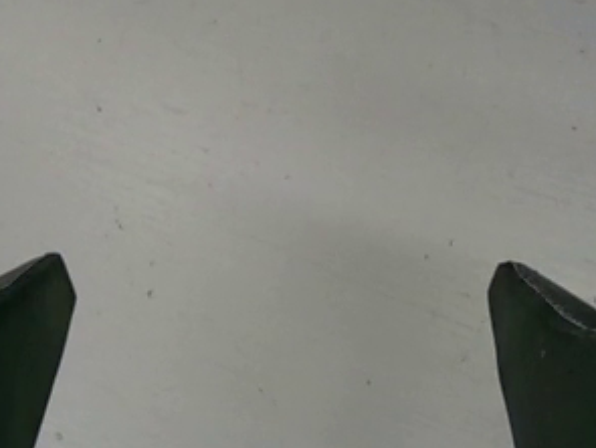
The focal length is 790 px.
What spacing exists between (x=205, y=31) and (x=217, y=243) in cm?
9.7

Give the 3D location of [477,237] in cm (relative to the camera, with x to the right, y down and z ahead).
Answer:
(6.6, 0.5, 28.8)

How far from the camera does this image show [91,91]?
35.6cm

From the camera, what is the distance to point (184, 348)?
0.310 metres

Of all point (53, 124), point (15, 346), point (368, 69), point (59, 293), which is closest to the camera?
point (15, 346)

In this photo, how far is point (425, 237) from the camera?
0.294 metres

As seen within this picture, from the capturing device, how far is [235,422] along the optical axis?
29.6 cm

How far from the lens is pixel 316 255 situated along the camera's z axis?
0.999 ft

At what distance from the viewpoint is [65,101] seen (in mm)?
359

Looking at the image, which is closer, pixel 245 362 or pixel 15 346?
pixel 15 346

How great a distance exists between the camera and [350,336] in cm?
29.2

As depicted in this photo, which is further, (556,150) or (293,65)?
(293,65)

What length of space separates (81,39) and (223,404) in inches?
7.17

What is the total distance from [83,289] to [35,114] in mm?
90

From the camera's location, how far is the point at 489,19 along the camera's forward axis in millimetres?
309

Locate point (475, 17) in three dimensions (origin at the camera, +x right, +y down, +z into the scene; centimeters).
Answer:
(7.1, -8.3, 31.1)

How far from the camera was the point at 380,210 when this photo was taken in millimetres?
302

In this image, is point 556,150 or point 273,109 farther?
point 273,109

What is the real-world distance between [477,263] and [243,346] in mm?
93

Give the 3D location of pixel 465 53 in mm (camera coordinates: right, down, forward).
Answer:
(66, -67, 309)

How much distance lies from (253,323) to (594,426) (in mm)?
213

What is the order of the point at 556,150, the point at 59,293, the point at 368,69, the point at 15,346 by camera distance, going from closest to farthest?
the point at 15,346 < the point at 59,293 < the point at 556,150 < the point at 368,69

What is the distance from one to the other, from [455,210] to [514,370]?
6.30 inches
